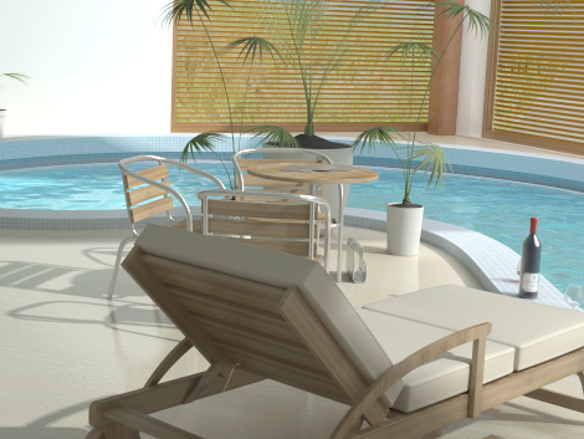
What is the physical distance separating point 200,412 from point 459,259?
3.41m

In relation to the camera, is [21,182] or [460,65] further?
[460,65]

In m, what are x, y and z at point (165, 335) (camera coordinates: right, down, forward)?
(-0.60, 0.55, 5.25)

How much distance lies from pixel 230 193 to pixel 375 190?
23.6ft

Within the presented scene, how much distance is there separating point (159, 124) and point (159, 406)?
1121 centimetres

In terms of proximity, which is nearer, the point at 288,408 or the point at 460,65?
the point at 288,408

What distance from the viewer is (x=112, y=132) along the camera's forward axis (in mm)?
14212

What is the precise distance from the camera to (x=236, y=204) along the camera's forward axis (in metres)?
5.06

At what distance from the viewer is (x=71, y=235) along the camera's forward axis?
7.56 metres

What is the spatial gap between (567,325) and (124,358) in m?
1.93

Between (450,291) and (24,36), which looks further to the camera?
(24,36)

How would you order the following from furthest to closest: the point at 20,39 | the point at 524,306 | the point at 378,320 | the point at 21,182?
the point at 20,39
the point at 21,182
the point at 524,306
the point at 378,320

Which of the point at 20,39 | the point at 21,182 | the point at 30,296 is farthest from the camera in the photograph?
the point at 20,39

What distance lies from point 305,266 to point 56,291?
3.36 m

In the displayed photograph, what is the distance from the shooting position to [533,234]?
591 centimetres

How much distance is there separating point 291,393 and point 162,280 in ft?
4.24

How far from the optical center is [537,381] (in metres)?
3.87

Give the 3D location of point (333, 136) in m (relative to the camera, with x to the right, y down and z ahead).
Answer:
(0.58, -1.16, 15.34)

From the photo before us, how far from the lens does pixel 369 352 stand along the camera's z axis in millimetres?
3120

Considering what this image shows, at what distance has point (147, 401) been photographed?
136 inches

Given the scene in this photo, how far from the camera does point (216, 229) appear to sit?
511cm

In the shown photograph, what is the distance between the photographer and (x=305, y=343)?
117 inches

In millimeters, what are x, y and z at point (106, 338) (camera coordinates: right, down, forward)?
(-869, 558, 5143)
